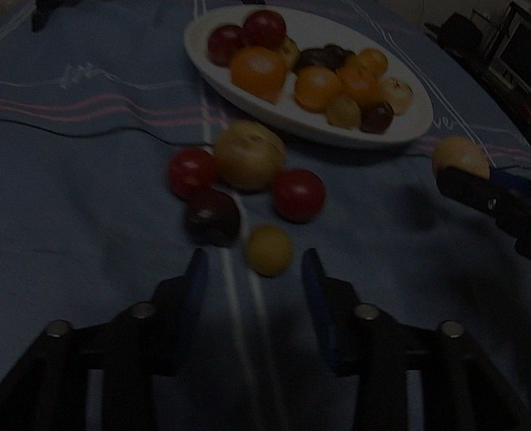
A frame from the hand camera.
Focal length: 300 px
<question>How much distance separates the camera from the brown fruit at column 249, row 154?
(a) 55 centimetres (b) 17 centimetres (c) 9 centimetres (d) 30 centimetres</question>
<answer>b</answer>
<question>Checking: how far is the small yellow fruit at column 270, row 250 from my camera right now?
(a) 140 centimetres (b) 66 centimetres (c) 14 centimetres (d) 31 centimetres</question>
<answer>c</answer>
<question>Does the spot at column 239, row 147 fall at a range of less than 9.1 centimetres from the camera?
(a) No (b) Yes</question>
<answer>a</answer>
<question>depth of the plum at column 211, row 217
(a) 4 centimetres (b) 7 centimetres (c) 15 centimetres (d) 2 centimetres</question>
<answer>c</answer>
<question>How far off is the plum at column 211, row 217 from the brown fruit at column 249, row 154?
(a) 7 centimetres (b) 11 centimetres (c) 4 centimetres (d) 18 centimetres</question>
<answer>c</answer>
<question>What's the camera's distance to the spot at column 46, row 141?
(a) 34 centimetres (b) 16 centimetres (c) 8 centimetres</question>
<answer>b</answer>
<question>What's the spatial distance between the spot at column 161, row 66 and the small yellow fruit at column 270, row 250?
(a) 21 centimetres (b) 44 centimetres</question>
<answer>a</answer>
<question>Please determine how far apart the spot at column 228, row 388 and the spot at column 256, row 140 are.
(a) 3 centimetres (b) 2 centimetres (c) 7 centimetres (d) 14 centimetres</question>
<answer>d</answer>
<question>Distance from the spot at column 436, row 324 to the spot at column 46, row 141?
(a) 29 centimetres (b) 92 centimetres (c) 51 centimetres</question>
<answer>a</answer>
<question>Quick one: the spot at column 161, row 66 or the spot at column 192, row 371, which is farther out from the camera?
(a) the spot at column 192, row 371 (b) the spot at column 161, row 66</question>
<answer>b</answer>
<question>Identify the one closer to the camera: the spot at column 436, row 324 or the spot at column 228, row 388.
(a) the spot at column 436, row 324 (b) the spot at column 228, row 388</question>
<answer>b</answer>
